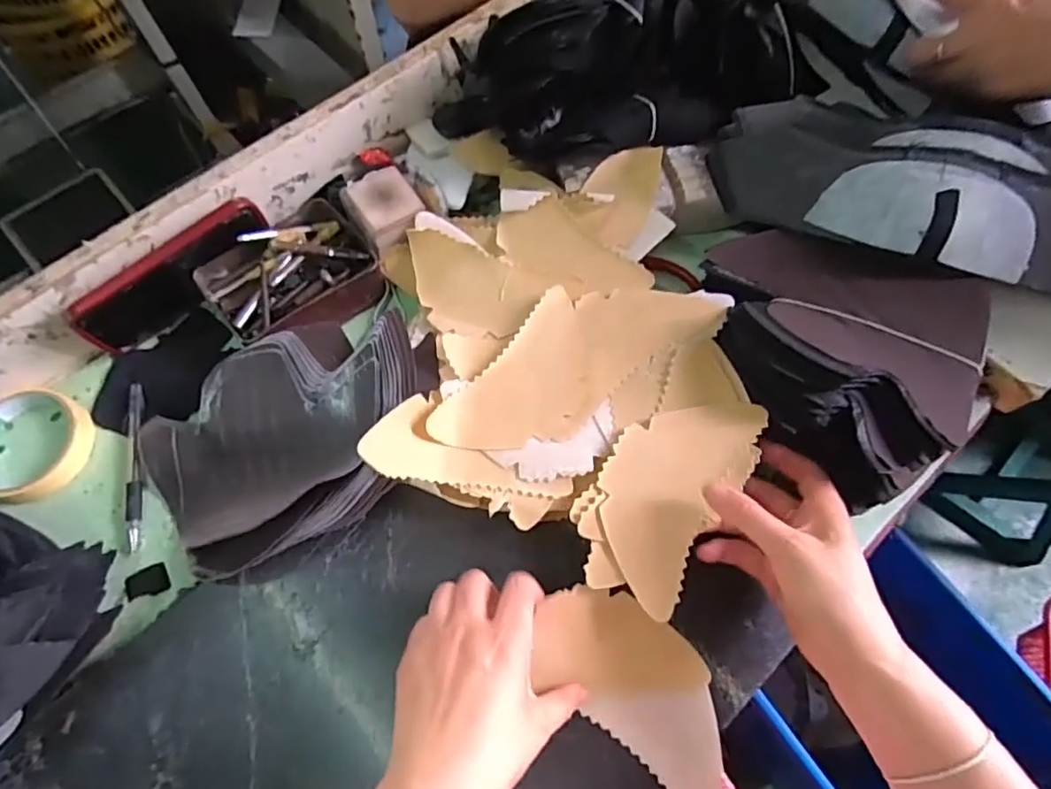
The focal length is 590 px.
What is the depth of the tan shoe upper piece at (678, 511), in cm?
38.3
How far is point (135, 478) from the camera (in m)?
0.45
